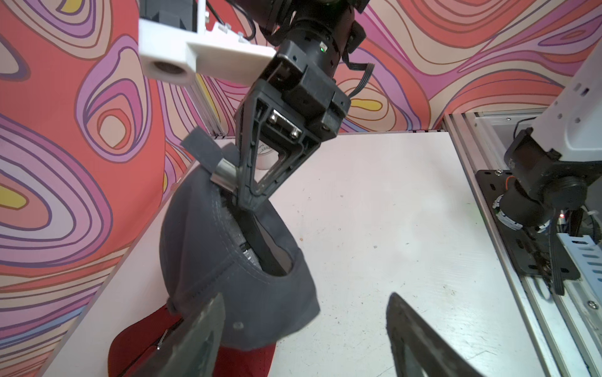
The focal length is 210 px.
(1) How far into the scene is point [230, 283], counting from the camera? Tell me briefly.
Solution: In camera coordinates, point [230, 283] has a depth of 6.2 inches.
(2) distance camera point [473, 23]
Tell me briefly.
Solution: In camera coordinates, point [473, 23] has a depth of 17.1 inches.
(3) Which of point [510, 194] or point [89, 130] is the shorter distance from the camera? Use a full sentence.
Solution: When point [510, 194] and point [89, 130] are compared by distance to the camera, the closer is point [510, 194].
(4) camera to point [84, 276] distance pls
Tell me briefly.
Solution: In camera coordinates, point [84, 276] has a depth of 16.8 inches.
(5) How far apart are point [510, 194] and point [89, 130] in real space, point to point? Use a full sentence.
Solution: Measured point to point, point [510, 194] and point [89, 130] are 30.9 inches apart.
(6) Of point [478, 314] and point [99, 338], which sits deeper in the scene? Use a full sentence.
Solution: Between point [478, 314] and point [99, 338], the greater distance from the camera belongs to point [99, 338].
